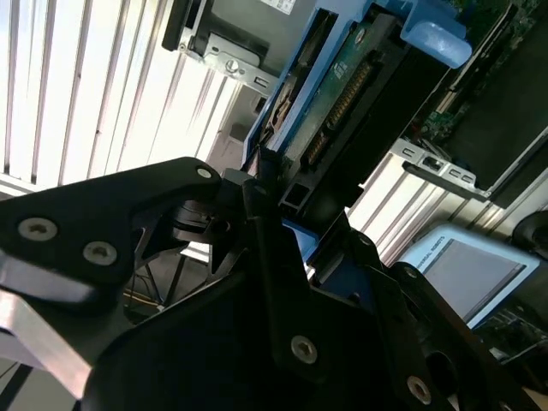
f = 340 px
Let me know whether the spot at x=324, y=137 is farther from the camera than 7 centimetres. yes
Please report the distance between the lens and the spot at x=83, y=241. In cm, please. approx. 6.8 centimetres
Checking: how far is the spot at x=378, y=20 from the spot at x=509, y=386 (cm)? approx. 10.9 centimetres
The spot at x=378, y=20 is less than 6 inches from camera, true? yes
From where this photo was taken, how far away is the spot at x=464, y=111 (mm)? approx. 447 millimetres
